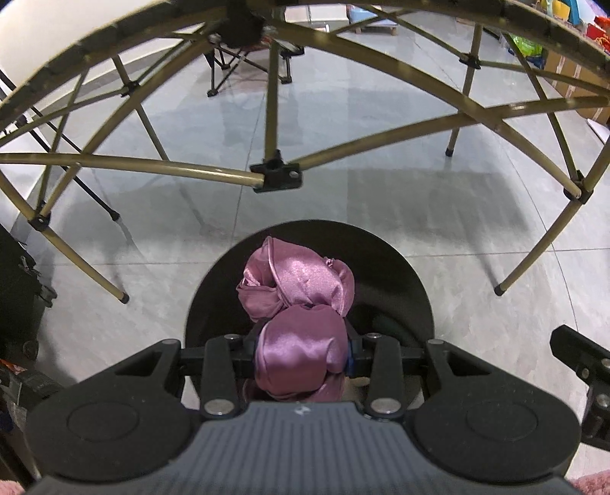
<question>Please estimate how far the surface at column 239, row 479 lies from the surface at column 313, row 350.</question>
<answer>2.6 inches</answer>
<question>Estimate the distance between the camera and the surface at column 466, row 44.</question>
<answer>54.1 inches</answer>
<question>The surface at column 132, row 67 or the surface at column 313, row 350, farther from camera?</question>
<answer>The surface at column 132, row 67</answer>
